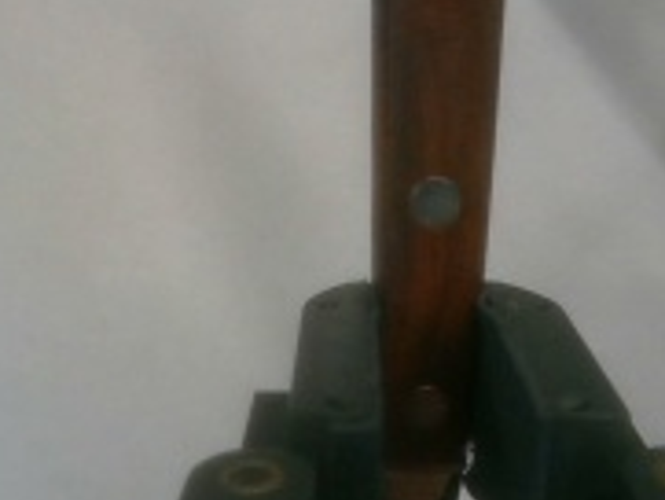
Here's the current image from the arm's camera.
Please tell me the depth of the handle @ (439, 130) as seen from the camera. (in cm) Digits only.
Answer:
8.0
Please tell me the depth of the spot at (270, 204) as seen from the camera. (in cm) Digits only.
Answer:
19.2
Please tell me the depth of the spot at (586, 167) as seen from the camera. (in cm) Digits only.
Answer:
18.6
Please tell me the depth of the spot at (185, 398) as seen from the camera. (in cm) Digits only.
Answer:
18.0
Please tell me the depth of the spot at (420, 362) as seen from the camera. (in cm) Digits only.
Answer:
8.7
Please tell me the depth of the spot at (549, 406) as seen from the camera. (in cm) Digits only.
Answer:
7.0
